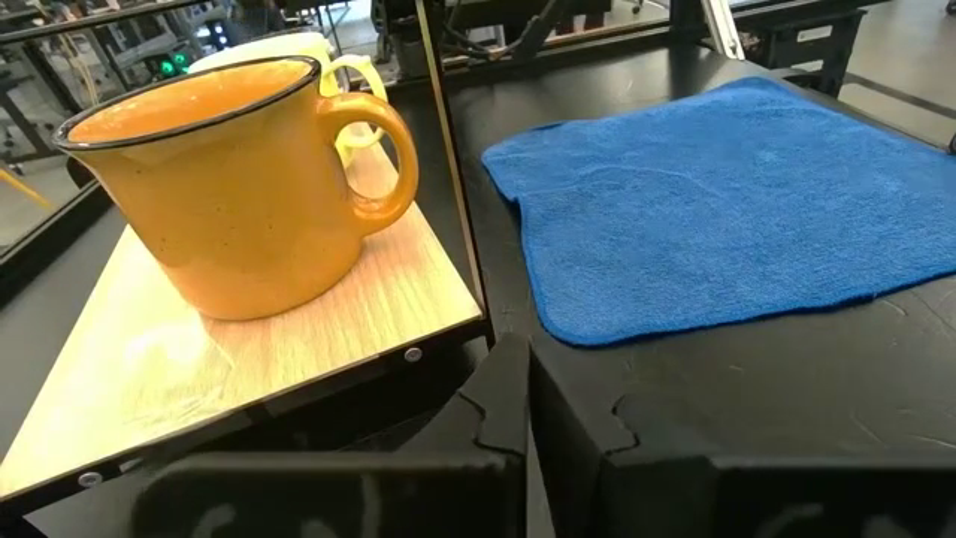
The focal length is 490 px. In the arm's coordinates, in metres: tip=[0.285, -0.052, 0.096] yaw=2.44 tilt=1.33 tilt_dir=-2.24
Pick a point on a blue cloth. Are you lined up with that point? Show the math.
Blue cloth: at (725, 206)
Where the gripper would land if lowered straight down: below the picture
Error right in the picture ≈ 0.137 m
Error up in the picture ≈ 0.201 m
Picture right, in the arm's axes = (cos(yaw), sin(yaw)) = (cos(2.44), sin(2.44)) = (-0.764, 0.645)
Picture up, in the arm's axes = (-sin(yaw), cos(yaw)) = (-0.645, -0.764)
Move = error right × picture right + error up × picture up = 0.137 × (-0.764, 0.645) + 0.201 × (-0.645, -0.764) = (-0.234, -0.065) m
Goal = tip + move = (0.285, -0.052) + (-0.234, -0.065) = (0.051, -0.117) m
Length of the move = √((-0.234)² + (-0.065)²) = 0.243 m
Lined up (within 0.02 m)? 0.243 ≥ 0.02, so no
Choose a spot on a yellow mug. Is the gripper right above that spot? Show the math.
Yellow mug: at (206, 148)
Where the gripper would land if lowered straight down: below the picture
Error right in the picture ≈ -0.107 m
Error up in the picture ≈ 0.093 m
Picture right, in the arm's axes = (cos(yaw), sin(yaw)) = (cos(2.44), sin(2.44)) = (-0.764, 0.645)
Picture up, in the arm's axes = (-sin(yaw), cos(yaw)) = (-0.645, -0.764)
Move = error right × picture right + error up × picture up = -0.107 × (-0.764, 0.645) + 0.093 × (-0.645, -0.764) = (0.022, -0.140) m
Goal = tip + move = (0.285, -0.052) + (0.022, -0.140) = (0.307, -0.192) m
Length of the move = √(0.022² + (-0.140)²) = 0.142 m
Lined up (within 0.02 m)? 0.142 ≥ 0.02, so no
